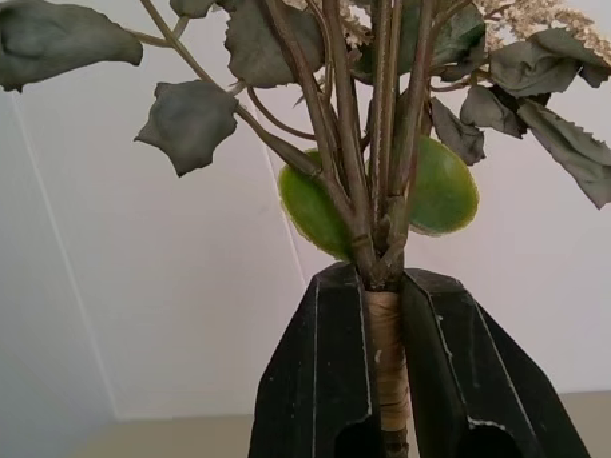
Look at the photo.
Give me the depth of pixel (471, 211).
Around 120 millimeters.
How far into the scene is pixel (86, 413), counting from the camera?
Around 869 millimeters.
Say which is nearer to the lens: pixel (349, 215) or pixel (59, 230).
Pixel (349, 215).
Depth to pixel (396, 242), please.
Around 102 millimeters.
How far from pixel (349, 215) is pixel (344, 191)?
Around 5 millimeters.
